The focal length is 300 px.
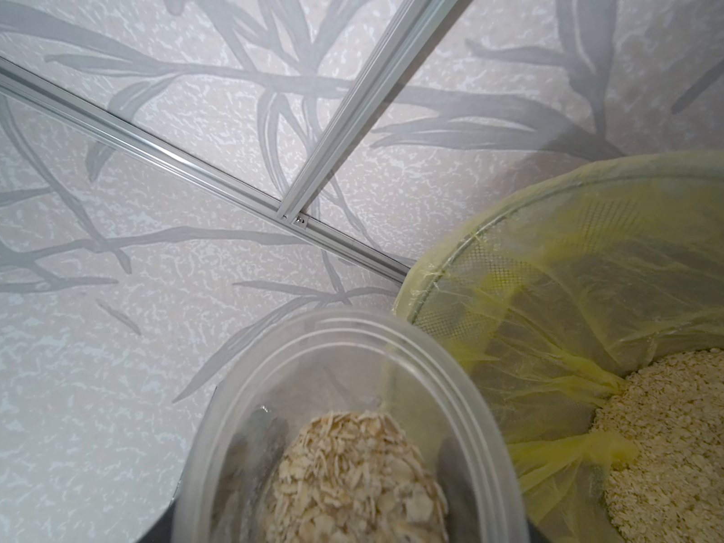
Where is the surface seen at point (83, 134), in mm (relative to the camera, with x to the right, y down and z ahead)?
(-439, -201, 447)

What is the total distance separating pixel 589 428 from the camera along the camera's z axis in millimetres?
369

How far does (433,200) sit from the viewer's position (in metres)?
0.490

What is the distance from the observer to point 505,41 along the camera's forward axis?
29.4cm

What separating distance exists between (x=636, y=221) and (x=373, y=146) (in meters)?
0.303

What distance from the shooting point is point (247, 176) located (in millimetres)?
517

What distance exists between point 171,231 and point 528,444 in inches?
21.69

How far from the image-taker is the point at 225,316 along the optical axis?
49.6 centimetres

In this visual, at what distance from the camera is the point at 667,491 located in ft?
0.976

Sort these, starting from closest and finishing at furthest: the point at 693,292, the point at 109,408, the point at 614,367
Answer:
the point at 693,292
the point at 614,367
the point at 109,408

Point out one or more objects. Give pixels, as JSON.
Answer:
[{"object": "jar", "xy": [324, 357]}]

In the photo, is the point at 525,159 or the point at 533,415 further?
the point at 525,159

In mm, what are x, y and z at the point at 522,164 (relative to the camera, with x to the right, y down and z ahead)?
(202, -126, 406)

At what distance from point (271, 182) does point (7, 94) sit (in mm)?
390

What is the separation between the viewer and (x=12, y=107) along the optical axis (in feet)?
1.340

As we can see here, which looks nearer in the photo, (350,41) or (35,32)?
(350,41)

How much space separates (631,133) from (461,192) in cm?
18.4

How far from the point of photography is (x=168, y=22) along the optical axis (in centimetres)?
32.3
